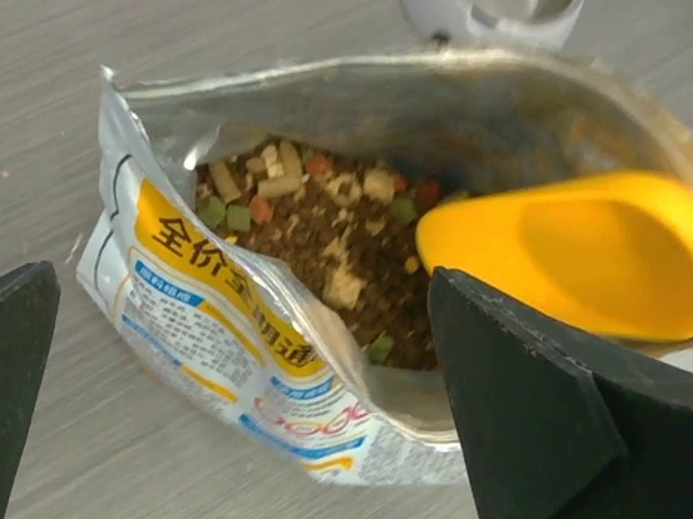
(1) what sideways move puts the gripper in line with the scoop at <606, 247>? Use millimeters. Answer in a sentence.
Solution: Compared with the fingertips, the scoop at <606, 247> sits off to the side by 127 millimeters to the right.
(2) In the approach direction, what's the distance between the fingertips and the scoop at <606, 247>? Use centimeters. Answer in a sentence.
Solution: Along the gripper's pointing direction, the scoop at <606, 247> lies ahead of the fingertips by 4.8 centimeters.
